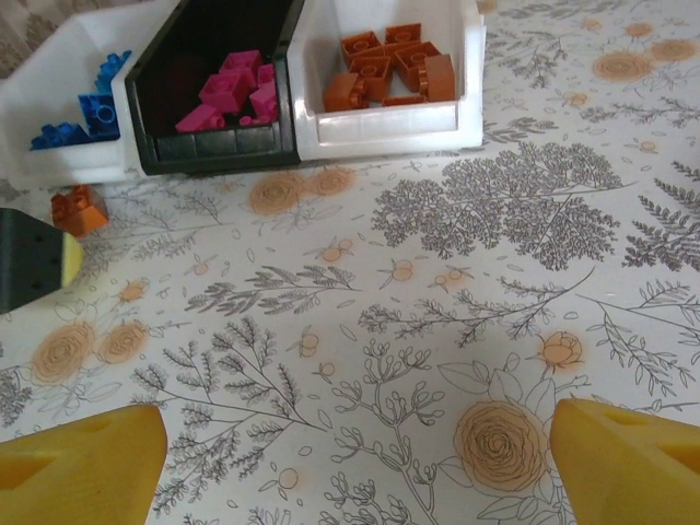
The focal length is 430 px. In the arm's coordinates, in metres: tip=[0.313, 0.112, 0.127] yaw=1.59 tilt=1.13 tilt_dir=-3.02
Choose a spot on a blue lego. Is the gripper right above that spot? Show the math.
Blue lego: at (67, 133)
Where the gripper would land: (412, 509)
Error right in the picture: about -0.250 m
Error up in the picture: about 0.271 m
Picture right, in the arm's axes = (cos(yaw), sin(yaw)) = (cos(1.59), sin(1.59)) = (-0.019, 1.000)
Picture up, in the arm's axes = (-sin(yaw), cos(yaw)) = (-1.000, -0.019)
Move = error right * picture right + error up * picture up = -0.250 * (-0.019, 1.000) + 0.271 * (-1.000, -0.019) = (-0.266, -0.255) m
Target = tip + move = (0.313, 0.112) + (-0.266, -0.255) = (0.047, -0.143) m
Distance to move = sqrt((-0.266)^2 + (-0.255)^2) = 0.368 m
Lined up (within 0.02 m)? 0.368 >= 0.02, so no
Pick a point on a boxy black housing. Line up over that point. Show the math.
Boxy black housing: at (205, 30)
Where the gripper would land: (412, 509)
Error right in the picture: about -0.140 m
Error up in the picture: about 0.369 m
Picture right, in the arm's axes = (cos(yaw), sin(yaw)) = (cos(1.59), sin(1.59)) = (-0.019, 1.000)
Picture up, in the arm's axes = (-sin(yaw), cos(yaw)) = (-1.000, -0.019)
Move = error right * picture right + error up * picture up = -0.140 * (-0.019, 1.000) + 0.369 * (-1.000, -0.019) = (-0.366, -0.147) m
Target = tip + move = (0.313, 0.112) + (-0.366, -0.147) = (-0.053, -0.035) m
Distance to move = sqrt((-0.366)^2 + (-0.147)^2) = 0.394 m
Already lined up (within 0.02 m)? 0.394 >= 0.02, so no
